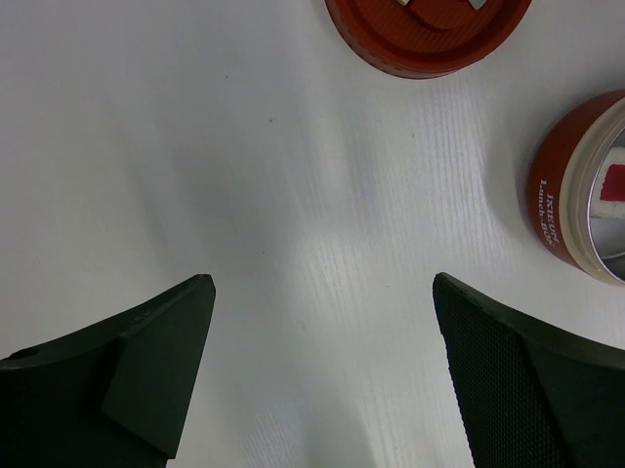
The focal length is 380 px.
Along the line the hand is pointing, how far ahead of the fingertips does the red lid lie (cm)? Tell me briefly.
13.3 cm from the fingertips.
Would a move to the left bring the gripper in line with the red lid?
No.
